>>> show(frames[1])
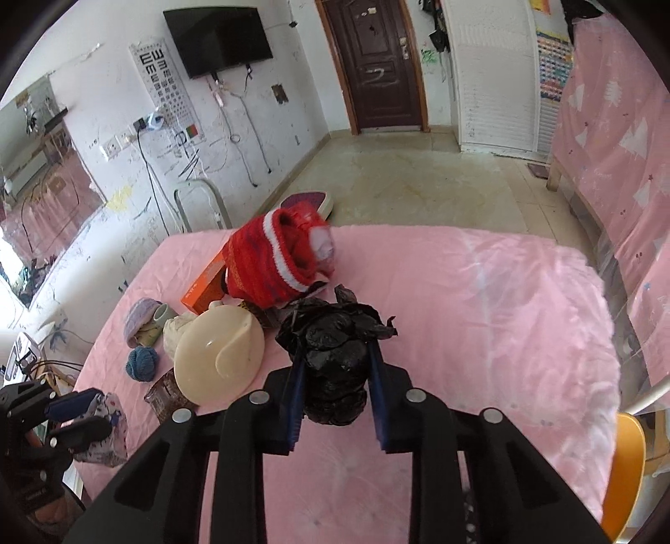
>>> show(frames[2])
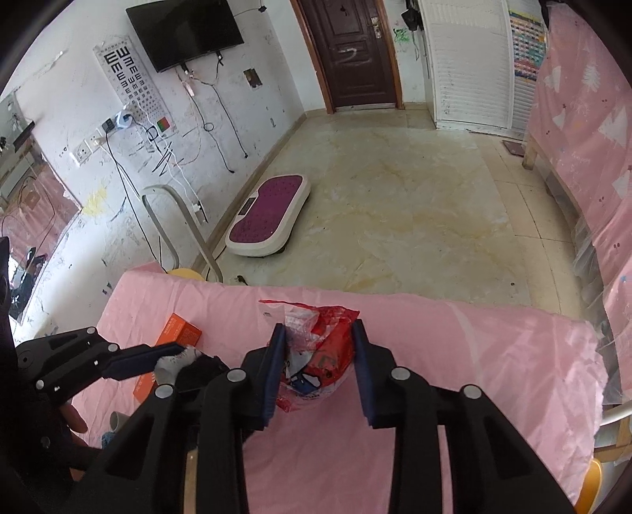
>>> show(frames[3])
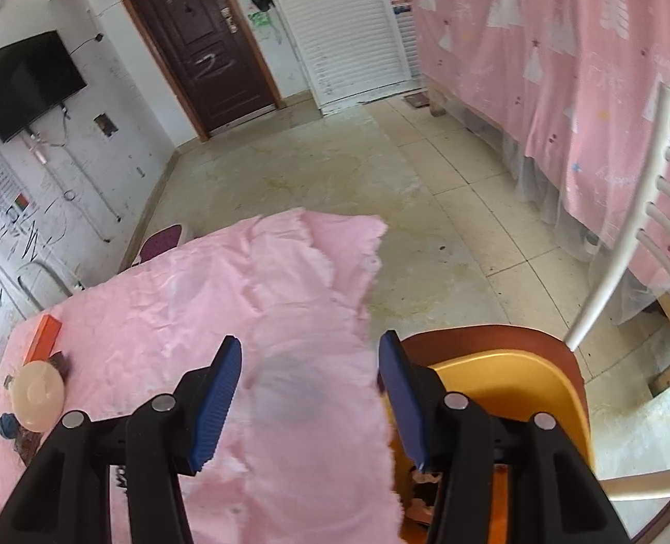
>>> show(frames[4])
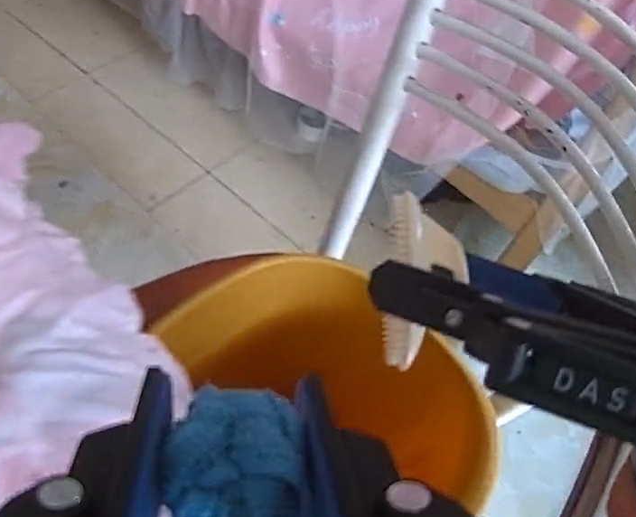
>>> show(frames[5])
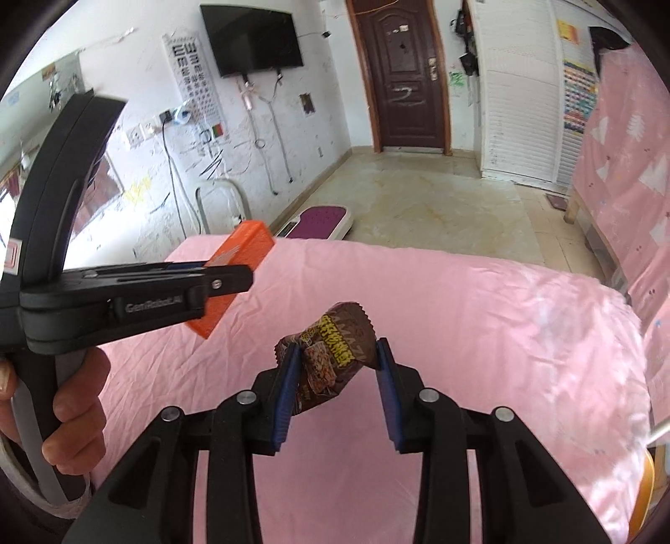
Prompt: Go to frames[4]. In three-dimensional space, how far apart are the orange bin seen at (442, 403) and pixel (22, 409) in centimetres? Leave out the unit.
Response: 29.2

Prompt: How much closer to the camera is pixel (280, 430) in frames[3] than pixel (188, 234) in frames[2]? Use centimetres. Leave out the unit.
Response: 110.7

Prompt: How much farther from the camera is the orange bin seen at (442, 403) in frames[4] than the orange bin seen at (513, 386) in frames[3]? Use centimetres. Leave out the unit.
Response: 10.3

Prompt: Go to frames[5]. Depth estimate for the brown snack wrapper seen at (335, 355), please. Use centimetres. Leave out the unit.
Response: 10.8

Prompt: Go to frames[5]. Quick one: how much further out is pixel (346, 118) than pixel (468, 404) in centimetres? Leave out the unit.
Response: 241.2

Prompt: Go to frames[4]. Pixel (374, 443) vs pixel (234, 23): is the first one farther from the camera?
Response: no

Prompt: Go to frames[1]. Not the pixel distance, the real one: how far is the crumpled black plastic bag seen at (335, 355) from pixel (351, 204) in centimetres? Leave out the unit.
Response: 168.4

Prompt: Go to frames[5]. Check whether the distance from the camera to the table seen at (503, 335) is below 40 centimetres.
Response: yes

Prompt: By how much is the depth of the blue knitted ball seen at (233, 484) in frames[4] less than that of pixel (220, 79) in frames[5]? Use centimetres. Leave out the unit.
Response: 89.5

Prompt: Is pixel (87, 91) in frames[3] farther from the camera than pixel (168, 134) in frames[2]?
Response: yes

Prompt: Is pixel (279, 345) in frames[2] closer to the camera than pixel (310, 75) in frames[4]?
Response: yes

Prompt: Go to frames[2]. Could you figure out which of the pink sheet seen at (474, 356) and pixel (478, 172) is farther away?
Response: pixel (478, 172)

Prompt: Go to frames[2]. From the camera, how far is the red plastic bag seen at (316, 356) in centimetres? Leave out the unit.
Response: 10.5

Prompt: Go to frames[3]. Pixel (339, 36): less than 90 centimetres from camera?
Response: no

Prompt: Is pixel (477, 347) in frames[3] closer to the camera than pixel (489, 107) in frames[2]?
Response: yes

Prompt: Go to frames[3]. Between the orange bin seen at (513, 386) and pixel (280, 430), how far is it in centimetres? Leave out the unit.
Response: 25.2

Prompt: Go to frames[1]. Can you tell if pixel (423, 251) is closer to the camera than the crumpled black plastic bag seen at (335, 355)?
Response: no

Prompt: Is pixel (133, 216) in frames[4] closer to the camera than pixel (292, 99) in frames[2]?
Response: yes

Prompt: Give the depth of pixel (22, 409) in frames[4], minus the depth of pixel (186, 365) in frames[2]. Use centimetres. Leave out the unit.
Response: 5.0

